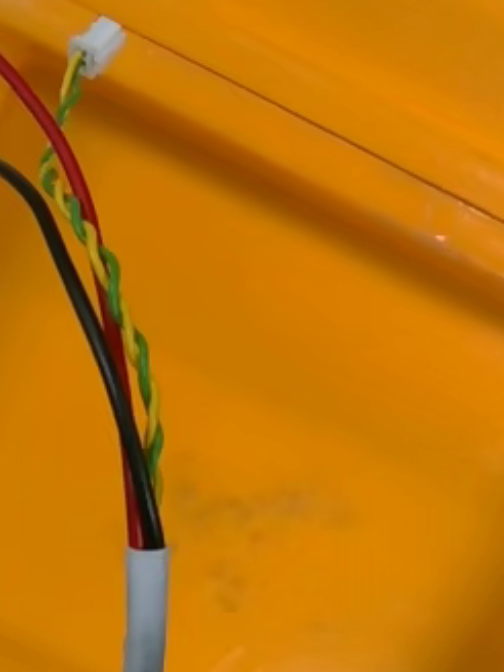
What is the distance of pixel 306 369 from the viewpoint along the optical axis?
33.5 cm

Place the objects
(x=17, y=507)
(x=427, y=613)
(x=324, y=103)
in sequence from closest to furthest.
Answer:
(x=324, y=103) < (x=17, y=507) < (x=427, y=613)

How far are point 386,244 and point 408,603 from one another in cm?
15.6

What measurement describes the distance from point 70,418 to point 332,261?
12.4 centimetres

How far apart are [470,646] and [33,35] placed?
30.6 cm

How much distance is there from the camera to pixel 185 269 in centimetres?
32.2

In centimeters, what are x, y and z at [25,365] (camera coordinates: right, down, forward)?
(-9.3, 1.2, 32.4)

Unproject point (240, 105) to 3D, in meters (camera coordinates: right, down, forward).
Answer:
(-0.004, -0.070, 0.249)

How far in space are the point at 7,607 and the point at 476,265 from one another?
0.792 feet

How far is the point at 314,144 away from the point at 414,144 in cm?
3.0

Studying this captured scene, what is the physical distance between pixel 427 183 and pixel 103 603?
22.2 centimetres

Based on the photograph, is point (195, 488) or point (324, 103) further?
point (195, 488)

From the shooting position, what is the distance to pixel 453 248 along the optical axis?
26.3 cm

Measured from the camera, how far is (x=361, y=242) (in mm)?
325

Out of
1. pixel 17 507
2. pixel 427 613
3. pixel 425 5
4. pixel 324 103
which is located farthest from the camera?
pixel 427 613

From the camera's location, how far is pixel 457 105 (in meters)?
0.318

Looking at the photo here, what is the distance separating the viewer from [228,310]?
32.7cm

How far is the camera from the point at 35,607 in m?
0.346

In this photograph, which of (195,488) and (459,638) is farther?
(459,638)

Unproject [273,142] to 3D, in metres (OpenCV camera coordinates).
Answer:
(0.006, -0.059, 0.252)

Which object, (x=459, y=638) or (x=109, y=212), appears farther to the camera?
(x=459, y=638)

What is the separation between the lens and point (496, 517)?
35.5cm

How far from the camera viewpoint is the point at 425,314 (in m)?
0.334
